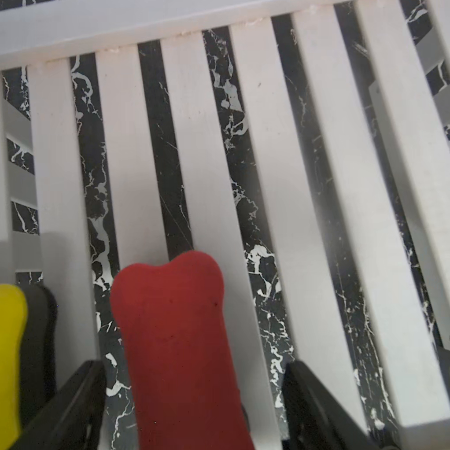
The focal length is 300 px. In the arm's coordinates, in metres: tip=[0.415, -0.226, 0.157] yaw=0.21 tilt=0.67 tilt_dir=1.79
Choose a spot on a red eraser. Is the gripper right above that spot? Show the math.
Red eraser: pixel (194, 442)
Going straight down, the gripper lands at: (196, 376)
Gap right in the image ≈ -0.001 m
Gap up in the image ≈ -0.014 m
Image right, in the arm's axes = (cos(yaw), sin(yaw)) = (cos(0.21), sin(0.21)) = (0.978, 0.208)
Image up, in the arm's axes = (-sin(yaw), cos(yaw)) = (-0.208, 0.978)
Move = gap right × image right + gap up × image up = -0.001 × (0.978, 0.208) + (-0.014) × (-0.208, 0.978) = (0.002, -0.014) m
Target = tip + move = (0.415, -0.226) + (0.002, -0.014) = (0.417, -0.240) m
Length of the move = √(0.002² + (-0.014)²) = 0.014 m
Lined up (within 0.02 m)? 0.014 < 0.02, so yes
